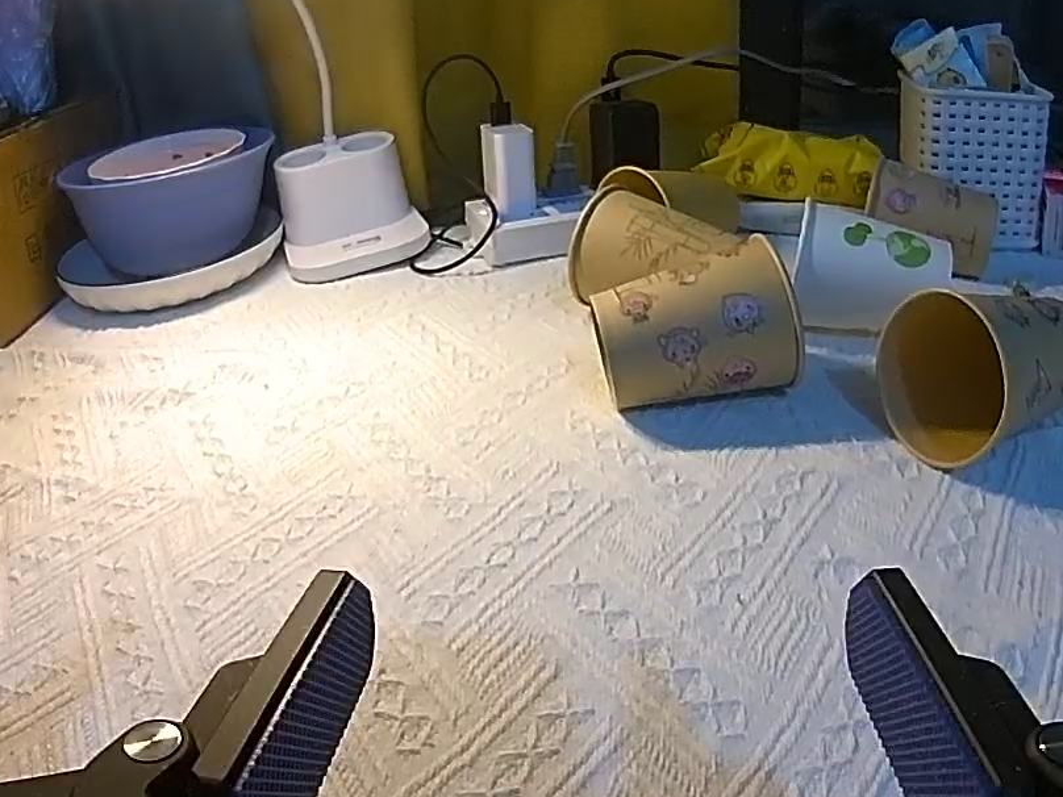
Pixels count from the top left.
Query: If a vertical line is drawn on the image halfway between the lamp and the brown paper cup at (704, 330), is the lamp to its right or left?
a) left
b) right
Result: a
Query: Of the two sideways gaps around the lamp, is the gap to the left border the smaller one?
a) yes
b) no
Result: a
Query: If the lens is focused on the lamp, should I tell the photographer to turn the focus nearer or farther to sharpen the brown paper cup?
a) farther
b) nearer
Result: b
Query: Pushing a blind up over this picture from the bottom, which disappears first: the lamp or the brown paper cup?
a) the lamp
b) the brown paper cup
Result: b
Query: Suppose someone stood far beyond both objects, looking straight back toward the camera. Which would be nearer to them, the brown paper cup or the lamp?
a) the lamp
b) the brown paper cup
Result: a
